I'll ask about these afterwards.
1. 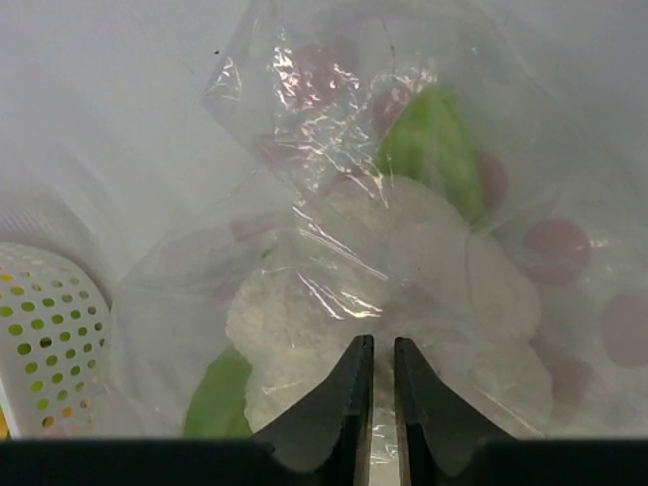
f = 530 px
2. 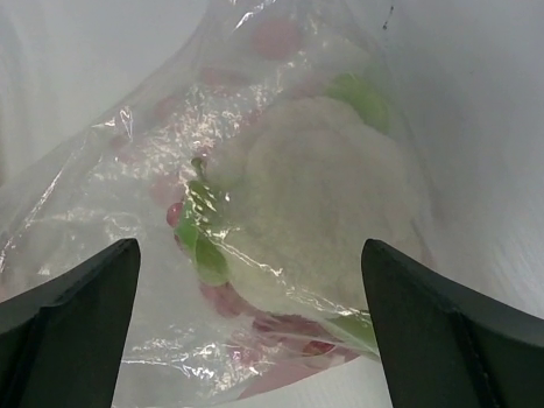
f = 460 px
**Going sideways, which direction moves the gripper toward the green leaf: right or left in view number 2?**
Right.

